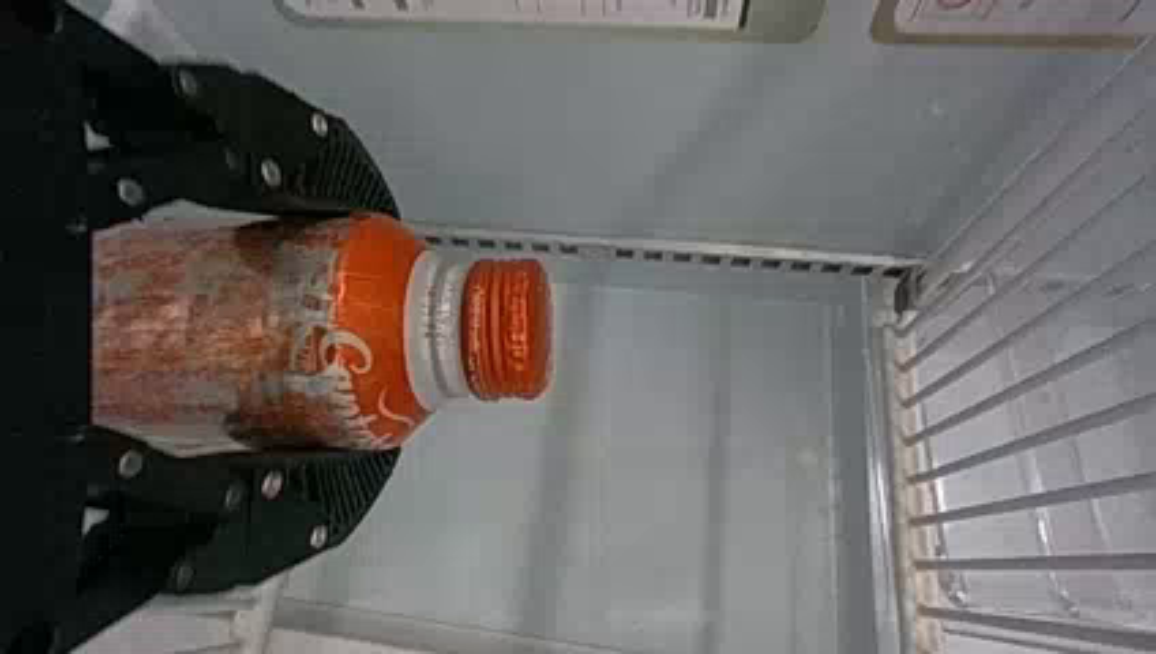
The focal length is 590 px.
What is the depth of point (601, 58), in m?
0.189
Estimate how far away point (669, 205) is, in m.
0.258
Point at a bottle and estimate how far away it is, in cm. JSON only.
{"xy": [290, 333], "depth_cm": 12.7}
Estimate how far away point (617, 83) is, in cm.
19.7
